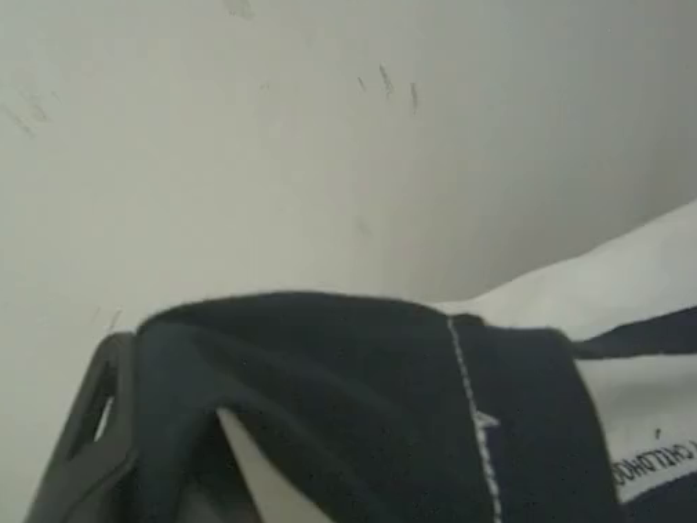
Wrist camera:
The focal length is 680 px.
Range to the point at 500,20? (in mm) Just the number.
336
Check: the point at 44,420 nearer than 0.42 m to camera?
Yes
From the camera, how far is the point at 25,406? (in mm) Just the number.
269
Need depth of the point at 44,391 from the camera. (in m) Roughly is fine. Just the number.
0.27
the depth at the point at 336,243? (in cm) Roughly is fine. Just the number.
33
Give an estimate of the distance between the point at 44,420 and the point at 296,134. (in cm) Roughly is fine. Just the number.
17
